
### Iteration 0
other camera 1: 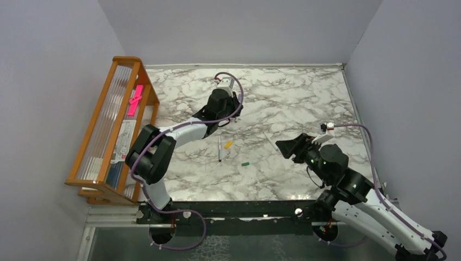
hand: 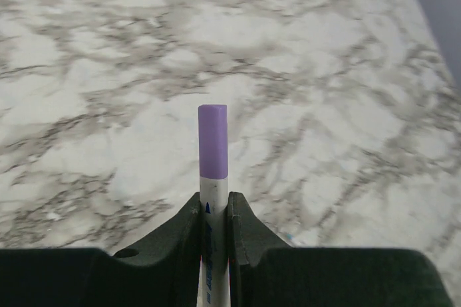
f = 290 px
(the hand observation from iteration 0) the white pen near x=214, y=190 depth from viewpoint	11.9 cm

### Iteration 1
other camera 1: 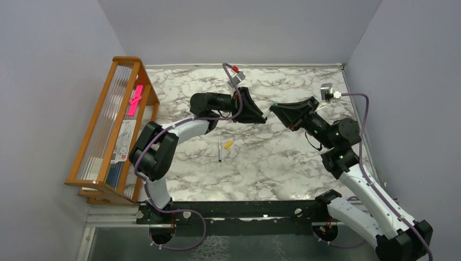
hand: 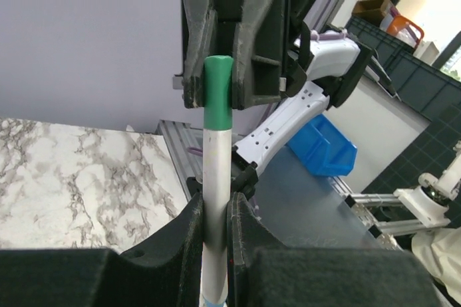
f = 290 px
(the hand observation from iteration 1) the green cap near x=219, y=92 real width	1.1 cm
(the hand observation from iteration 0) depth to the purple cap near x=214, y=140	11.8 cm
